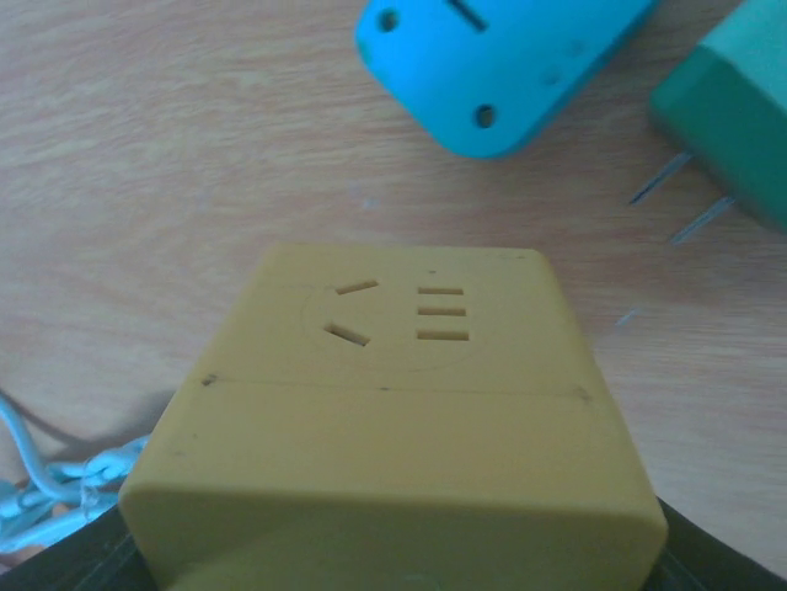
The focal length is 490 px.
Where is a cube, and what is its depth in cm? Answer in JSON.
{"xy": [406, 408], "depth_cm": 5.8}
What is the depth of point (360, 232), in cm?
15.9
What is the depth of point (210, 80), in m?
0.172
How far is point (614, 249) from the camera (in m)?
0.127
